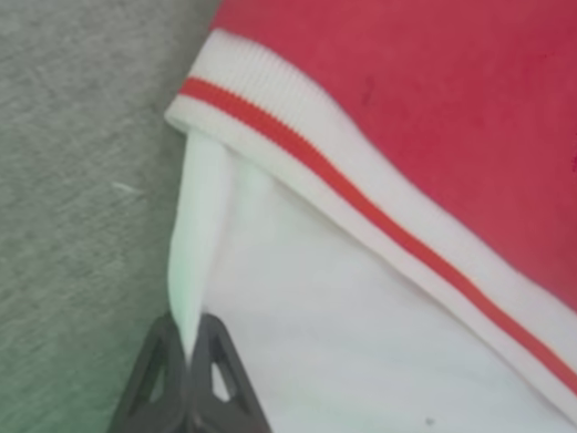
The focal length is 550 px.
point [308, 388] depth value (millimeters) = 110
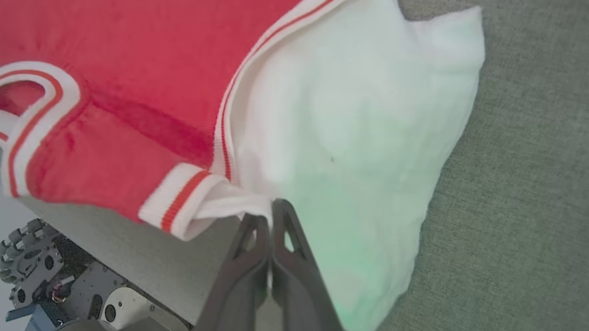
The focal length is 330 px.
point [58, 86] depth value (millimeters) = 174
